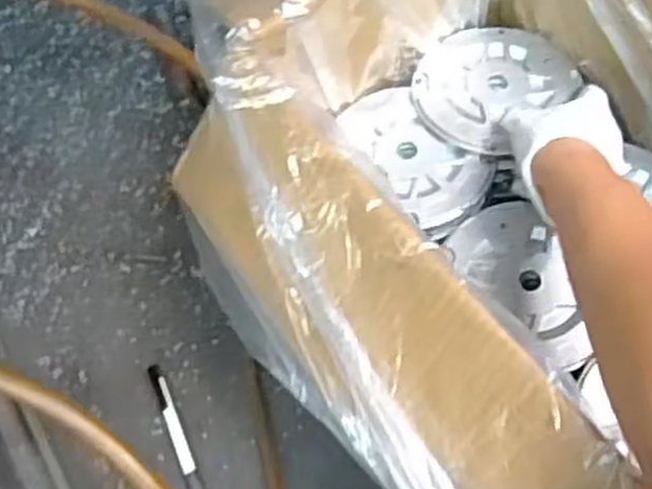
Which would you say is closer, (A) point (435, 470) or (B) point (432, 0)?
(A) point (435, 470)

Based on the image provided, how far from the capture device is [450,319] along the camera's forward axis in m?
0.46

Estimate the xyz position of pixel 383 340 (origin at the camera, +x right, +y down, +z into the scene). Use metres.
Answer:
(0.036, 0.055, 0.485)

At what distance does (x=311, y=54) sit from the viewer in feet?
1.98

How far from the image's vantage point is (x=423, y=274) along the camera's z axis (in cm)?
46.8

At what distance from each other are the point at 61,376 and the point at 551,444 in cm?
43.1

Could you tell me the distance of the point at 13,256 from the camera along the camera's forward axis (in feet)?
2.52

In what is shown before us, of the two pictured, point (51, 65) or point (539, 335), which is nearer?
point (539, 335)

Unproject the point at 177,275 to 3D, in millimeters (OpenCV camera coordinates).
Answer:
(-122, 25, 736)

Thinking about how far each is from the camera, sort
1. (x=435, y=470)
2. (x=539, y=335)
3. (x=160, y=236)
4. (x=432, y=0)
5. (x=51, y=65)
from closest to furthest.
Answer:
(x=435, y=470)
(x=539, y=335)
(x=432, y=0)
(x=160, y=236)
(x=51, y=65)

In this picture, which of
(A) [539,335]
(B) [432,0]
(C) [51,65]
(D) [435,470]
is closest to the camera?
(D) [435,470]

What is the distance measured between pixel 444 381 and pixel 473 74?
308 mm

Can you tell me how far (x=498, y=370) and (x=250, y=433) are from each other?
0.28m

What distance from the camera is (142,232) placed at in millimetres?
759

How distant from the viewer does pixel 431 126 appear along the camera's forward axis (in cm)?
65.4

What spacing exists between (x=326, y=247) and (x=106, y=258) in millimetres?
315

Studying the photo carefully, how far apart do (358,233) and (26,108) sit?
1.565 feet

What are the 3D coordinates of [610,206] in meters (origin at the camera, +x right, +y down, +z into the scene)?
(0.159, -0.021, 0.446)

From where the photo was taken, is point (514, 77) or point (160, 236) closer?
point (514, 77)

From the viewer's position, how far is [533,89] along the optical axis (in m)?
0.66

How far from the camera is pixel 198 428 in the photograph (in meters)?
0.67

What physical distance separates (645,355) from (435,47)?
390 mm

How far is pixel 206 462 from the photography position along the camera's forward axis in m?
0.66
